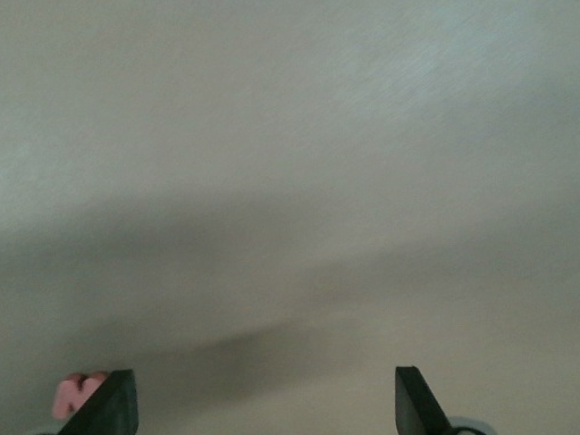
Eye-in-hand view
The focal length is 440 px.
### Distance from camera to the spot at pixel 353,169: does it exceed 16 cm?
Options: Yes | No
Yes

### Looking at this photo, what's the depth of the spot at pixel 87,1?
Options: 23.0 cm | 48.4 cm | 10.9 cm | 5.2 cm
23.0 cm

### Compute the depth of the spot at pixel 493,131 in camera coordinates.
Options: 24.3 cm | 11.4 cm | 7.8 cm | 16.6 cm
24.3 cm

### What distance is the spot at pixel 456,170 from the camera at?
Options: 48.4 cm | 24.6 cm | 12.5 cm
24.6 cm

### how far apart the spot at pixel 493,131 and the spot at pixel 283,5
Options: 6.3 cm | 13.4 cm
13.4 cm

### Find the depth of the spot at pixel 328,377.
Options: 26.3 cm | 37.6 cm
26.3 cm

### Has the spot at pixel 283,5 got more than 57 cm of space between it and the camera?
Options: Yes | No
No

